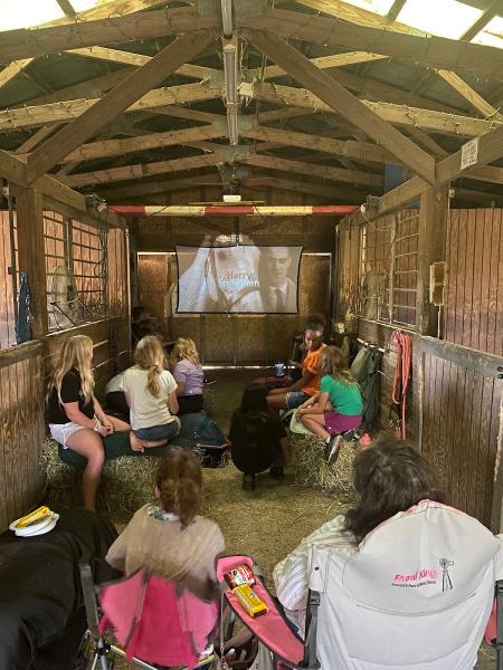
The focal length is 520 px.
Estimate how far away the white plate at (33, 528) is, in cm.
193.7
